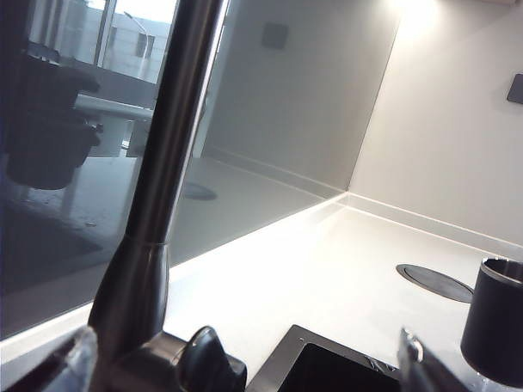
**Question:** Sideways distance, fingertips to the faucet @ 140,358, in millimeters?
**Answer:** 67 millimeters to the left.

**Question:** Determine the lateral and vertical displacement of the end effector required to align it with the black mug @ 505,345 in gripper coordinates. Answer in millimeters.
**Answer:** 229 millimeters to the right, 249 millimeters down.

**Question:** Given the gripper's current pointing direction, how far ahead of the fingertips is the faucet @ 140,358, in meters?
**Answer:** About 0.072 meters.

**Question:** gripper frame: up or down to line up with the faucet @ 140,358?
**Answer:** Down.

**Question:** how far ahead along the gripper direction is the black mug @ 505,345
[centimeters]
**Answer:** About 20.3 centimeters.

